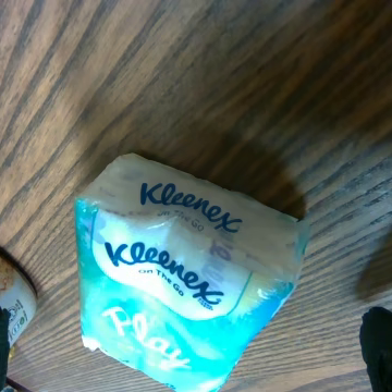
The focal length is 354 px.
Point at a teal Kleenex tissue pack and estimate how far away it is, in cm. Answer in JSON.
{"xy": [180, 285], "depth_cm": 8.1}
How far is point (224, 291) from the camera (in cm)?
7.7
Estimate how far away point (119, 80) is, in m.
0.084
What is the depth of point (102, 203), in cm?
8.2
